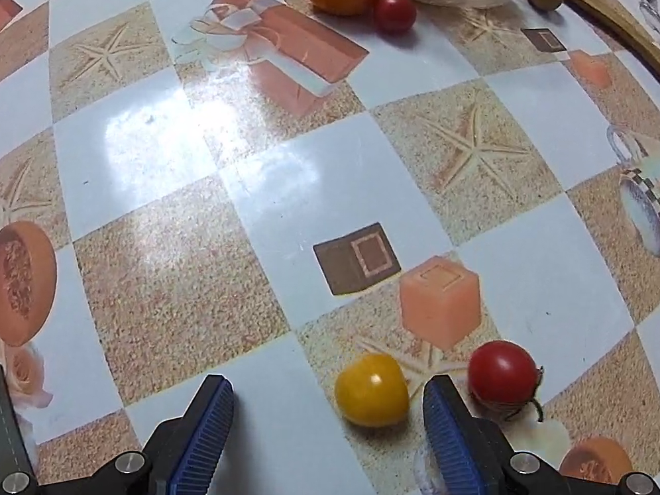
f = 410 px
- If this photo were printed and then turned round through a full circle, which side would the red cherry tomato seen at (x=502, y=373) be on, left or right?
- Right.
- Seen from the camera, which direction should I sweep my arm to get from the red cherry tomato seen at (x=502, y=373) over to the yellow cherry tomato seen at (x=372, y=389): left or right?
- Left.
